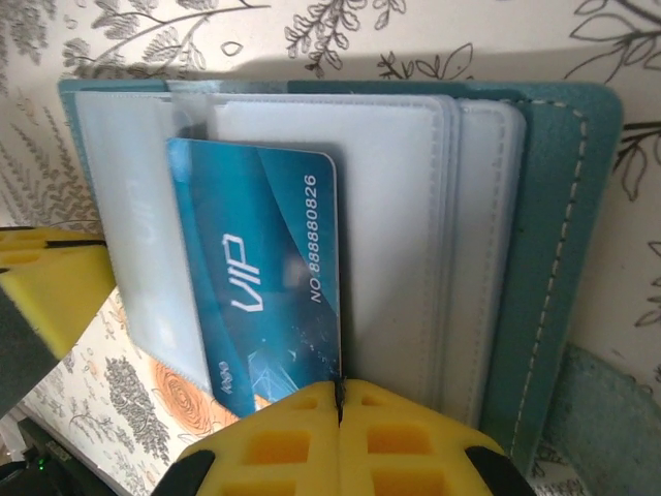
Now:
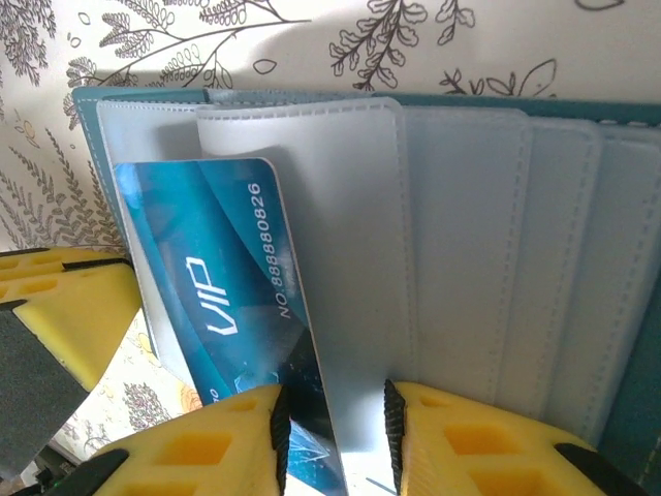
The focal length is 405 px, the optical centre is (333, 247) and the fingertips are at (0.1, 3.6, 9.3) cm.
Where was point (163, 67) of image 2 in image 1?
[145, 48]
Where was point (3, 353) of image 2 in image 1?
out of view
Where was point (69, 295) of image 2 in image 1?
[49, 268]
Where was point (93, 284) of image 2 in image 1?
[72, 261]
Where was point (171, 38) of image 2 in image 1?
[153, 21]
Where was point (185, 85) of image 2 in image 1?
[164, 66]
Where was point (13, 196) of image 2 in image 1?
[13, 172]
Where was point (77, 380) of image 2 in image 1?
[49, 348]
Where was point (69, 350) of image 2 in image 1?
[45, 319]
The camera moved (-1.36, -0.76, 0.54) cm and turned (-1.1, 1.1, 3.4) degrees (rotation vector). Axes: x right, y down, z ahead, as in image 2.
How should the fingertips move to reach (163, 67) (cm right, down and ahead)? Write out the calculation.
Same point in image 1: (145, 48)
Lens distortion: small
Corrected for the turn = (145, 48) rotated by (1.1, -1.1, -3.4) degrees = (122, 48)
Shift in x = 122 - 163 = -41 px
Pixels from centre = 122 - 333 = -211 px
Depth = (focal length * move right - pixels from centre * move ahead) / shift = (405 * (-1.36) - (-211) * 0.54) / (-41) = (-550.8 - (-113.94)) / (-41) = -436.86 / (-41) = 10.7 cm
Right of the camera = (x - centre x) * depth / focal length = (163 - 333) * 10.7 / 405 = -4.5 cm
Down from the camera = (y - centre y) * depth / focal length = (67 - 247) * 10.7 / 405 = -4.8 cm
From the fingertips = (right, down, depth) - fingertips = (-4.5, -4.8, 10.7) - (0.1, 3.6, 9.3) = (-4.6, -8.4, 1.4) cm
Between the fingers? no
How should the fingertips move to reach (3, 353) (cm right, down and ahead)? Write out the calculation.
Same point in image 1: out of view, so can't triangulate
Depth by eye: about 11.1 cm
Right of the camera: about -9.2 cm
Down from the camera: about 3.0 cm
From the fingertips = (right, down, depth) - fingertips = (-9.2, 3.0, 11.1) - (0.1, 3.6, 9.3) = (-9.3, -0.6, 1.8) cm
Between the fingers? no
